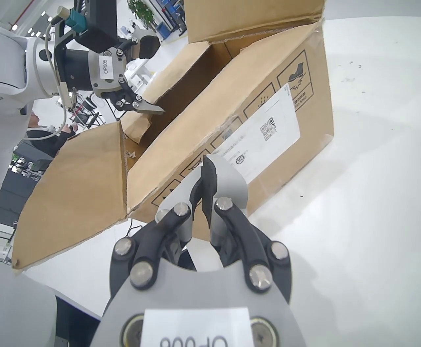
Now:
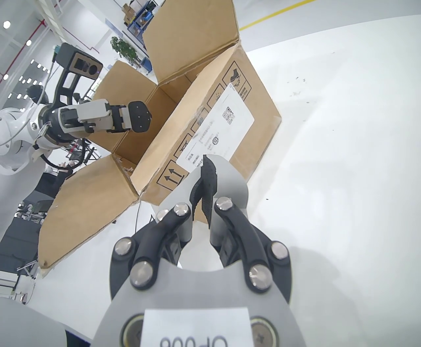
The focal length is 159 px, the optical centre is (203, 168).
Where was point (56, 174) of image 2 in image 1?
[58, 134]
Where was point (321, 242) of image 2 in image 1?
[363, 255]
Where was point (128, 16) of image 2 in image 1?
out of view
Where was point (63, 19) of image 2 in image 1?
out of view
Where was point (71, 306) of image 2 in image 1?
[63, 264]
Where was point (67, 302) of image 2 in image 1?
[60, 260]
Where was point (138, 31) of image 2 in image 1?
out of view
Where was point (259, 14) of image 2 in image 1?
out of view
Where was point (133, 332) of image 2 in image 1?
on the gripper
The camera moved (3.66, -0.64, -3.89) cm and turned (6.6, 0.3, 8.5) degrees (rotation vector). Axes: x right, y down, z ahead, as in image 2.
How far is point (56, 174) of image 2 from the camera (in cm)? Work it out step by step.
Same point in image 1: (58, 134)
Lens distortion: too large to triangulate
Depth by eye ~ 173.2 cm
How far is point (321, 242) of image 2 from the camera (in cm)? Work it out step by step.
Same point in image 1: (363, 255)
Lens distortion: too large to triangulate
Depth by eye ~ 17.0 cm
